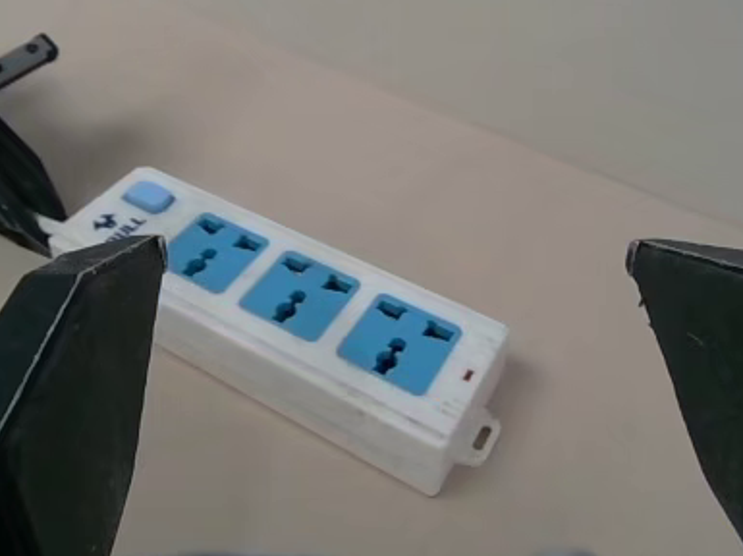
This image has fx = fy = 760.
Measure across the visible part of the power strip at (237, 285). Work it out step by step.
Actual size ≈ 18.5 cm
Edge pixels: (89, 204), (499, 428)
Apparent size = √((499 - 89)² + (428 - 204)²) = 467 px
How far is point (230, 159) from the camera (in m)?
0.394
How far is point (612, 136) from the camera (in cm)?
41.5
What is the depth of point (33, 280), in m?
0.077
